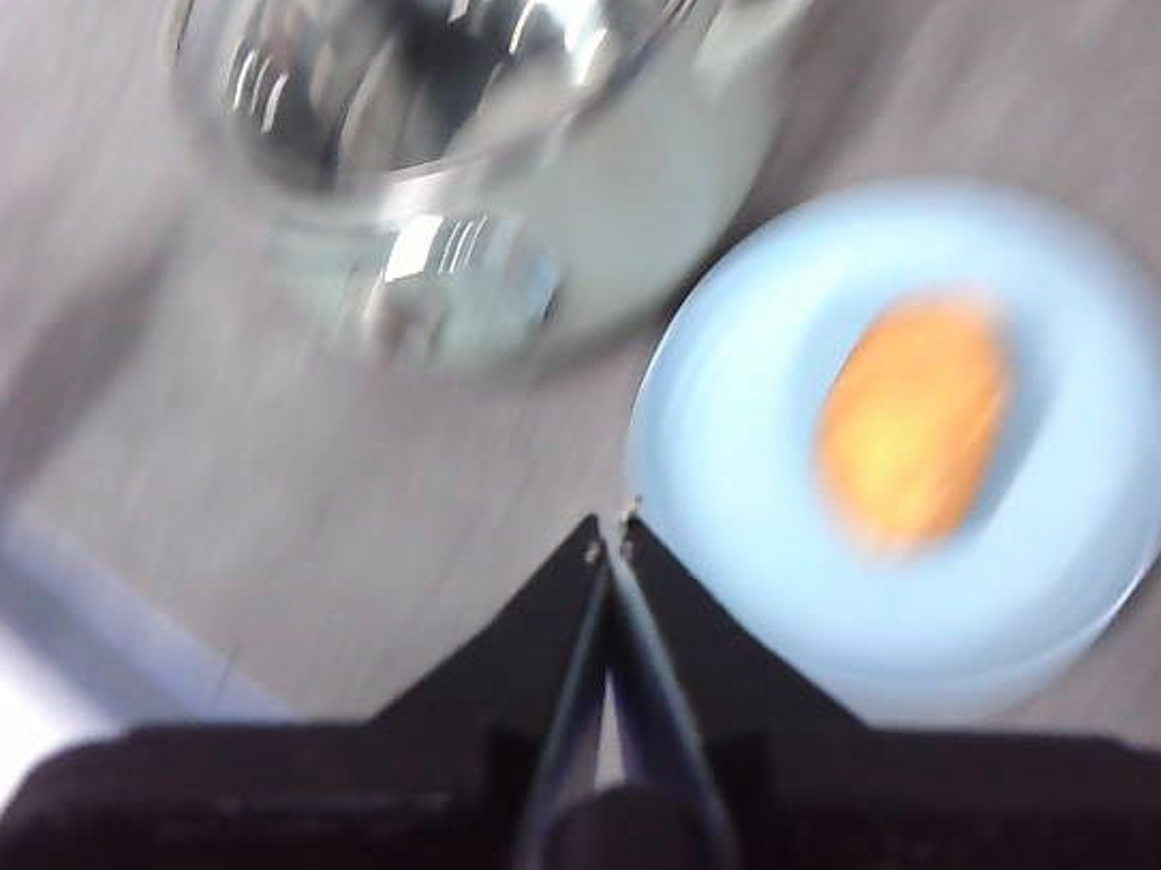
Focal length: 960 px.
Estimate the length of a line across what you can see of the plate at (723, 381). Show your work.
Physical size ≈ 20.1 cm
Edge pixels: (713, 268), (1132, 594)
Size in the image = sqrt((1132 - 713)^2 + (594 - 268)^2) = 531 px
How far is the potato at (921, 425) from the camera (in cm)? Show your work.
Physical size ≈ 5.9 cm
Edge pixels: (827, 398), (993, 447)
Size in the image = sqrt((993 - 827)^2 + (447 - 398)^2) = 173 px
Depth = focal length * physical size / size in the image = 960 * 5.9 / 173 = 32.7 cm
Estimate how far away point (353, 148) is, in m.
0.480
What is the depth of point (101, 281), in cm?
57.4
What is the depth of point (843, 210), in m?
0.422
